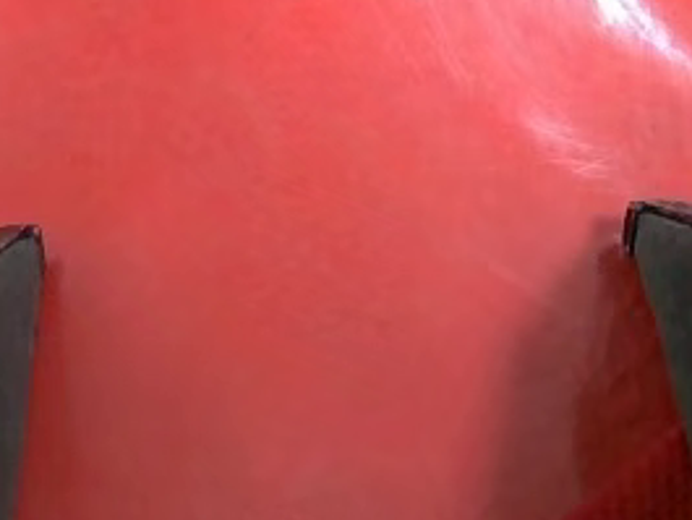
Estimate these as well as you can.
What is the distance between the camera and the paddle located at x=265, y=79? Report lengths in meters. Tell me briefly.
Answer: Its depth is about 0.119 m.
What's the depth to point x=406, y=197? Report lengths in meters. Tell me briefly.
Answer: Estimated at 0.115 m.
Point x=377, y=105 closer than 0.06 m to the lens? Reply YES or NO.
Answer: NO.
What's the range from the camera to point x=596, y=92? Report lengths in meters. Tell me briefly.
Answer: Roughly 0.124 m from the viewpoint.
